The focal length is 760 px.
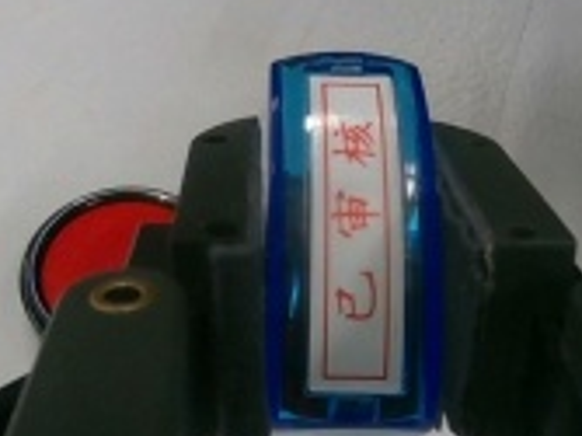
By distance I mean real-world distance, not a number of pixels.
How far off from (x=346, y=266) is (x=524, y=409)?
2.8 cm

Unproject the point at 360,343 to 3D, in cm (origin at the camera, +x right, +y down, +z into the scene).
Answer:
(0.9, 1.6, 9.8)

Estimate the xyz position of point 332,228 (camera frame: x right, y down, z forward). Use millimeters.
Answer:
(5, 1, 100)

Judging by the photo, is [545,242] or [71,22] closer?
[545,242]

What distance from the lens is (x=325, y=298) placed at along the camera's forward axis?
98 mm

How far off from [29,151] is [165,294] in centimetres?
22.5

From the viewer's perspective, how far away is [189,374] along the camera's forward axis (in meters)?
0.070

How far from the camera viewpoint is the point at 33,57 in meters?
0.316

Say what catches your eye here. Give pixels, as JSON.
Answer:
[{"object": "blue transparent stamp", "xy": [350, 249]}]

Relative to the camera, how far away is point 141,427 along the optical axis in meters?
0.061

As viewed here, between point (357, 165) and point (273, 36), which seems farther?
point (273, 36)

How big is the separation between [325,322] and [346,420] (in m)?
0.013

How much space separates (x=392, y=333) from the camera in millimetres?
98

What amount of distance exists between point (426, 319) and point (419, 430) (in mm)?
15

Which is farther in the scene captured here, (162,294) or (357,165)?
(357,165)

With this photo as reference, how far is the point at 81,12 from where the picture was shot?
1.099 ft

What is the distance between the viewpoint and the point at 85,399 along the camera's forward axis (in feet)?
0.210

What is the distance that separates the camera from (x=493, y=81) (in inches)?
13.42
